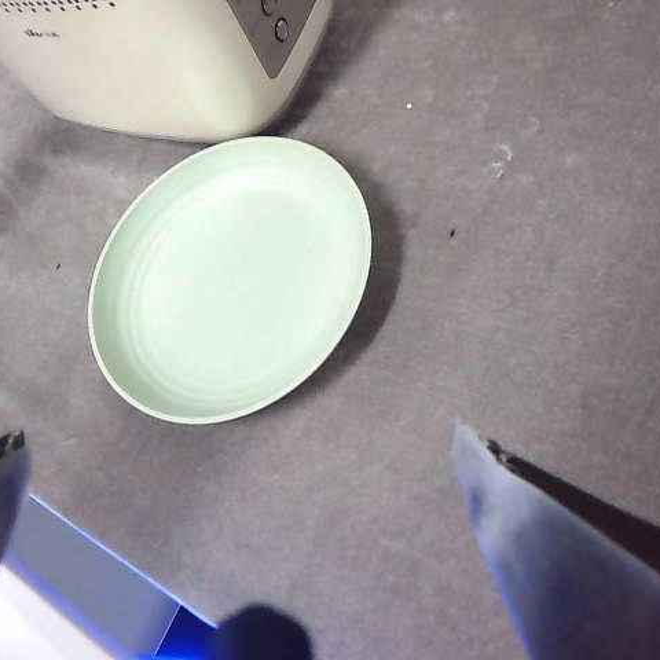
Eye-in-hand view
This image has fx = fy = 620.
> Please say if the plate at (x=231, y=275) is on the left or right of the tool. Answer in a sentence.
With respect to the fingers, the plate at (x=231, y=275) is located on the left.
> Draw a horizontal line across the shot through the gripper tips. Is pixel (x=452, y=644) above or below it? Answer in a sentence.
In the shot, pixel (x=452, y=644) is below the gripper tips.
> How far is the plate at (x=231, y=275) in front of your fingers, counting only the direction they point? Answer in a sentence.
Only counting the approach direction, the plate at (x=231, y=275) is forward of the fingertip plane by 281mm.
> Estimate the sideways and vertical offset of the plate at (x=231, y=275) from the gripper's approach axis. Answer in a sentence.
The alignment correction needed for the plate at (x=231, y=275) in the gripper's frame is 11mm left and 44mm down.
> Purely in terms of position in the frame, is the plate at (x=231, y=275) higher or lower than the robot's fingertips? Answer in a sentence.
In the frame, the plate at (x=231, y=275) appears higher than the robot's fingertips.
